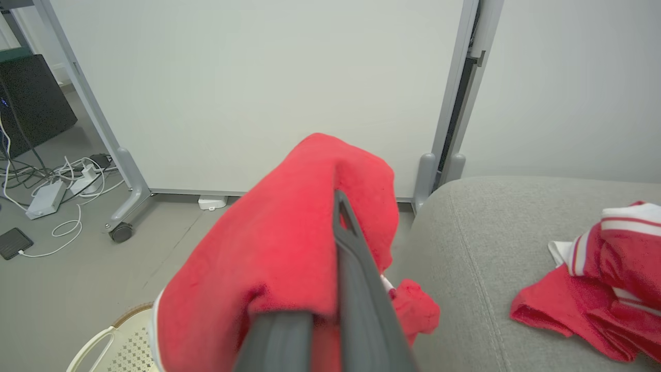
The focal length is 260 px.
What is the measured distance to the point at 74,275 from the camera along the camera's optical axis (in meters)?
0.696

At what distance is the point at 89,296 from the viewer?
0.643m

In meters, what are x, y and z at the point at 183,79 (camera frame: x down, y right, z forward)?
(-0.272, -0.376, 0.647)

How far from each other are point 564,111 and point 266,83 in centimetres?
73.4

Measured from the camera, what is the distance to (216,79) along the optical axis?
64.0 cm

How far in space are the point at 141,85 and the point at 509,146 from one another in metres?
1.006

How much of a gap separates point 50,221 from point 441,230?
4.298 feet

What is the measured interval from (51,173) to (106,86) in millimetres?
829

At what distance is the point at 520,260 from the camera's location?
277 millimetres

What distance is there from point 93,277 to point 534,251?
39.84 inches

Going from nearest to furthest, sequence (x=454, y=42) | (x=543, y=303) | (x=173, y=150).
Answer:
(x=543, y=303) < (x=454, y=42) < (x=173, y=150)

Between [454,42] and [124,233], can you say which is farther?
[124,233]

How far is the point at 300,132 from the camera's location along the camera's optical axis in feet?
2.298

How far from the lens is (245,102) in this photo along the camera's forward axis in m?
0.669

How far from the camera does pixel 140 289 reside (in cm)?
65.6

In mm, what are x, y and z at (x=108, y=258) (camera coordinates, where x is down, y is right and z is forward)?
(228, -669, 745)

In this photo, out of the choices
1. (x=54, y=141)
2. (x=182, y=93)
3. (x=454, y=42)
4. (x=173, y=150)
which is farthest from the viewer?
(x=54, y=141)

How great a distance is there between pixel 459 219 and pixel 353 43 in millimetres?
437

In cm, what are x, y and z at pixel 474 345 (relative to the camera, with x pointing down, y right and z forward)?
(16.0, 14.5, 24.2)

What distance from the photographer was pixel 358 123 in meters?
0.671

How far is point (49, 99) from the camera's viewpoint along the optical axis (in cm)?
152.9

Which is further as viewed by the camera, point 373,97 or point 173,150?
point 173,150

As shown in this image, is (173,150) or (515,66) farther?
(173,150)
